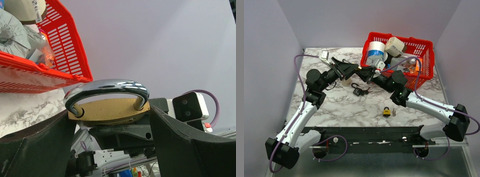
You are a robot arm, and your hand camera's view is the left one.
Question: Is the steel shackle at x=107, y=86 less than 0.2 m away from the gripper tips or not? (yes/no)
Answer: Yes

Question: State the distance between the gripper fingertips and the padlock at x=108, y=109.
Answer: 35 mm

